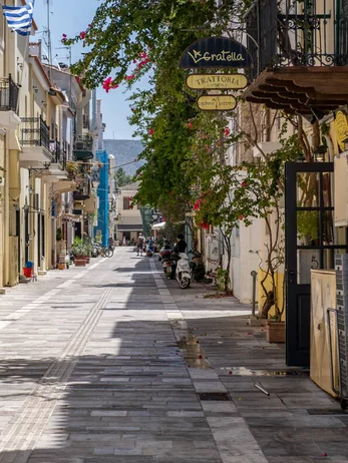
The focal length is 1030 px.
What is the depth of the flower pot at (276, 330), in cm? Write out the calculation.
Edge pixels: (275, 320), (275, 344)
Actual size ≈ 35.7 cm
Size in the image = 344 − 320 = 24 px
Distance = focal length × actual size / size in the image = 1030 × 35.7 / 24 = 1532.1 cm
